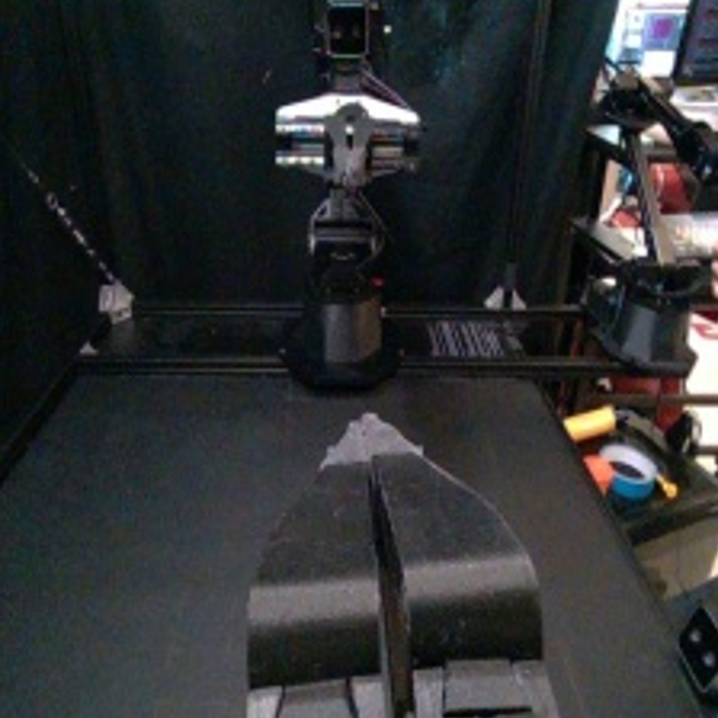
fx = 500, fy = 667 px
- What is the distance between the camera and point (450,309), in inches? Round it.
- 35 inches
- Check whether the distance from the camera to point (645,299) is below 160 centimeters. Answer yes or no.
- yes
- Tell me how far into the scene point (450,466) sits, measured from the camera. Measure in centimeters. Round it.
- 63 centimeters
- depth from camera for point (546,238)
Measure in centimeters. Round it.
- 90 centimeters
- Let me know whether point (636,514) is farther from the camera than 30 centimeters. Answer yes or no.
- yes
